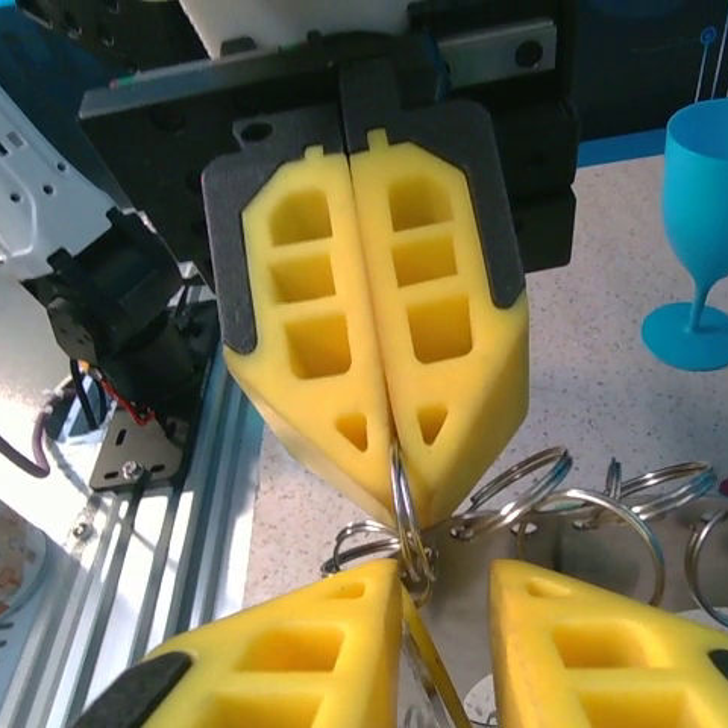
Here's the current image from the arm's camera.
- With 12 o'clock as straight ahead, which is closer to the direction of the blue goblet for a viewer in front of the camera looking back at it: 9 o'clock or 3 o'clock?
A. 9 o'clock B. 3 o'clock
- A
- From which side should air be blown at the blue goblet to move it toward the photo's middle, right or left?
A. left B. right
- B
